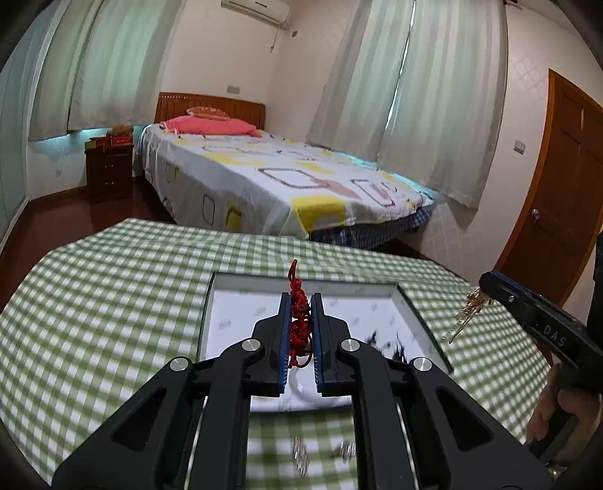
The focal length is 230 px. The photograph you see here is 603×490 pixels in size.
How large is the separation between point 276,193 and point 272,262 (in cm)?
23.4

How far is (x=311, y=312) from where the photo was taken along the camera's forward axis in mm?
107

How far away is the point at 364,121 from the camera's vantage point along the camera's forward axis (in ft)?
5.57

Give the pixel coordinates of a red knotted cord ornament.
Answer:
(300,323)

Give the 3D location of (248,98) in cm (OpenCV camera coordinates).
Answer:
(-64.3, -173.5, 234.9)

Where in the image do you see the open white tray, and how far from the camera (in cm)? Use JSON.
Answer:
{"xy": [393, 317], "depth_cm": 37.4}

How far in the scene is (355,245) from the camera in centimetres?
87.1

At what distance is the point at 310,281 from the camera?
14.58 inches

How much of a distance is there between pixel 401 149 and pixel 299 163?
3.198 feet

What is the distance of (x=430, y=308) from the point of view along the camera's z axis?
0.42m

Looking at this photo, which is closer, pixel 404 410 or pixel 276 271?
pixel 404 410

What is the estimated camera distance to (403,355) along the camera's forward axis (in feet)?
0.98

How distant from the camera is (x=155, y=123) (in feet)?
5.49

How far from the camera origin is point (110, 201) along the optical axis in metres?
1.44

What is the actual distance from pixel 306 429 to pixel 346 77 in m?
2.30

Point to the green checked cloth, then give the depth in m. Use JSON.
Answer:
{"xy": [113, 302], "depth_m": 0.251}

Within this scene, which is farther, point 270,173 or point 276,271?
point 270,173

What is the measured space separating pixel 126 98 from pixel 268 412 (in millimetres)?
2399

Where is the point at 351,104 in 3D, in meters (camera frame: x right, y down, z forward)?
(0.427, -1.200, 1.713)

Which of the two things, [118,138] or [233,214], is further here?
[118,138]
